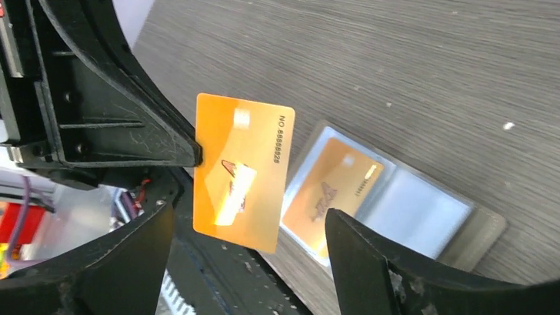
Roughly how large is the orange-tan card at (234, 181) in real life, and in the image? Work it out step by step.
Actual span ≈ 8.1 cm
Edge pixels: (226, 241), (247, 101)
Apparent span = √((247 - 226)² + (241 - 101)²) = 142 px
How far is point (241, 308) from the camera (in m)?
0.319
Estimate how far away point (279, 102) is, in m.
0.341
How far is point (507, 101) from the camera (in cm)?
21.1
